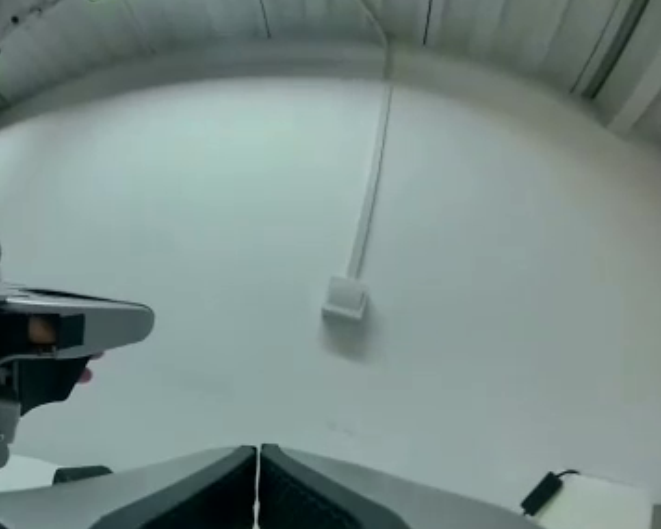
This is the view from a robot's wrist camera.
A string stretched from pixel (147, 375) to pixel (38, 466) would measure 332 mm.
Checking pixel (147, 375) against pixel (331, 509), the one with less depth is pixel (331, 509).
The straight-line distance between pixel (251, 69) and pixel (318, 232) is 880 mm.
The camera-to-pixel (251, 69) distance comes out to 1065 mm.
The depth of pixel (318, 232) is 701 mm.
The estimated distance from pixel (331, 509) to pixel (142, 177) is 1061 mm.
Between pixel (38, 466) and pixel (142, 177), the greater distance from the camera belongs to pixel (142, 177).
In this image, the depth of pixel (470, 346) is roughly 583 mm.
